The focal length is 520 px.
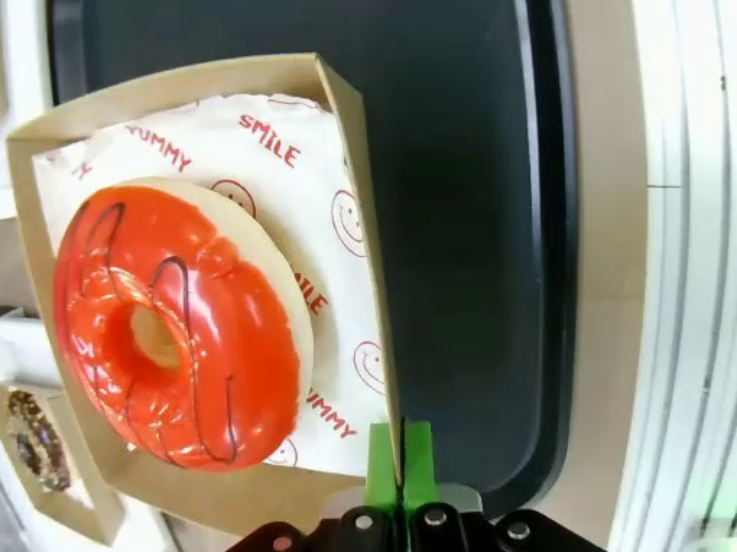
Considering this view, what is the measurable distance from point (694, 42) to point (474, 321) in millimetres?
199

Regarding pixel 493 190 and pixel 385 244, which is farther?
pixel 385 244

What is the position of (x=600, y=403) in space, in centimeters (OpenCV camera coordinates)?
(10.1, 5.5, 20.8)

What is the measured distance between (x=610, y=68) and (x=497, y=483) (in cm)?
19.6

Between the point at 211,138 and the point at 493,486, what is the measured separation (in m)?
0.208

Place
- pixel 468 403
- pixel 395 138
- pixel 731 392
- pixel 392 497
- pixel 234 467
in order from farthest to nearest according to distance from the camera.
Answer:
1. pixel 731 392
2. pixel 468 403
3. pixel 395 138
4. pixel 234 467
5. pixel 392 497

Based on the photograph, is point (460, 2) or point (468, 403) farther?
point (468, 403)

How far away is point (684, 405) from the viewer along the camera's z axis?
0.969ft

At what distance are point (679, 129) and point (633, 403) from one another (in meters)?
0.155

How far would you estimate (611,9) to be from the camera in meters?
0.163

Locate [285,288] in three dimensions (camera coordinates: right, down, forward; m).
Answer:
(-0.021, 0.003, 0.129)

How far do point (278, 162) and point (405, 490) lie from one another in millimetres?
85

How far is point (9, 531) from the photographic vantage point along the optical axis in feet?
1.543

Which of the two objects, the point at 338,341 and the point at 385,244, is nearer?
the point at 338,341

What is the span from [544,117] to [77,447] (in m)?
0.386

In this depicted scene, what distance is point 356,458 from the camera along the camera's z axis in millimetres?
158

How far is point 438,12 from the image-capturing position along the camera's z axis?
0.190m

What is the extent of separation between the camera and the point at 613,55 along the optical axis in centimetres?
16.8

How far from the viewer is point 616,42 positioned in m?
0.166

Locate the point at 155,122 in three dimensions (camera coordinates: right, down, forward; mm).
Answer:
(-60, -44, 136)

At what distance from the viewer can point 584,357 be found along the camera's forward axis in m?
0.204

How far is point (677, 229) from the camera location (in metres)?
0.268

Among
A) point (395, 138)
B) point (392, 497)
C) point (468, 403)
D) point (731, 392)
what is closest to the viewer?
point (392, 497)
